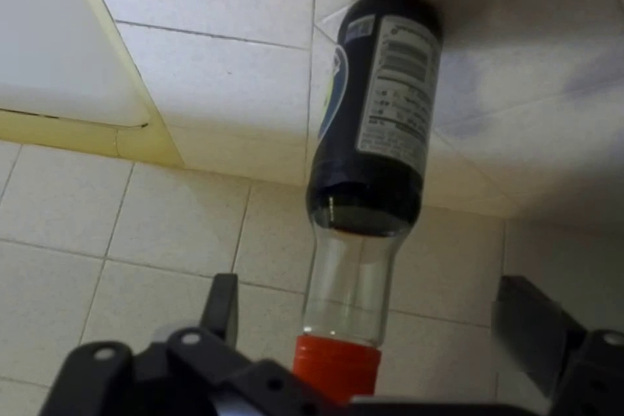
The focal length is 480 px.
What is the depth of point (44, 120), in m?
0.42
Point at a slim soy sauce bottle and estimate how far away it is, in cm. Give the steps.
Pixel: (365, 187)
Edge pixels: (306, 191), (421, 206)
Size in the image = sqrt((421 - 306)**2 + (206 - 191)**2) = 116 px
True size ~ 4.4 cm
Depth = focal length * true size / size in the image = 480 * 4.4 / 116 = 18.2 cm
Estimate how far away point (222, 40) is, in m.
0.25
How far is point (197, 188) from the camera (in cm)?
41.3
